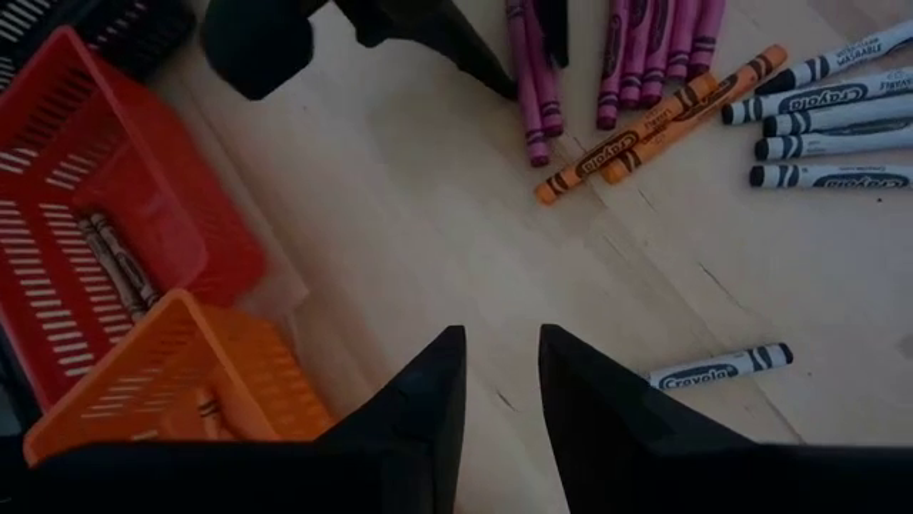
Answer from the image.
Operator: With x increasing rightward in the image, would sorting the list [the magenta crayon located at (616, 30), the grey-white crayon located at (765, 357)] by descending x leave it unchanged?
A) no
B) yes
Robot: A
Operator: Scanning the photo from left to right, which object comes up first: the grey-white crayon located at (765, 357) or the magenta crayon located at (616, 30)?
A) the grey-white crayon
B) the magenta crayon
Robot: B
